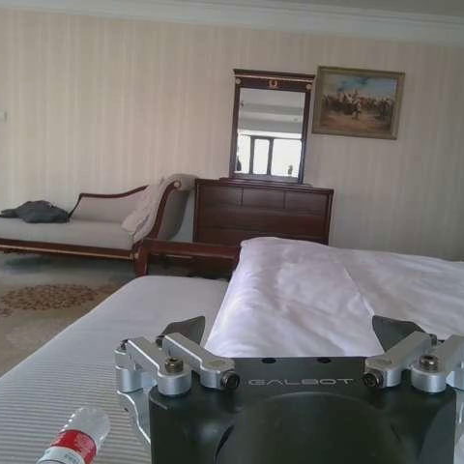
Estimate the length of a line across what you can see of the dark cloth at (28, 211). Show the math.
Real span ≈ 57.4 cm
Edges: (2, 211), (65, 211)
Apparent span = 65 - 2 = 63 px
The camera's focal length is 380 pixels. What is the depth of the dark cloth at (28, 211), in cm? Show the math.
Distance = focal length · real span / apparent span = 380 · 57.4 / 63 = 346.2 cm
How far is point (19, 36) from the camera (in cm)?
347.8
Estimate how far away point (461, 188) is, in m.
3.642
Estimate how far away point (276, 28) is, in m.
3.454
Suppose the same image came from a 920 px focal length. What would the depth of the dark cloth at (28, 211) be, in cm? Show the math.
Distance = focal length · real span / apparent span = 920 · 57.4 / 63 = 838.2 cm
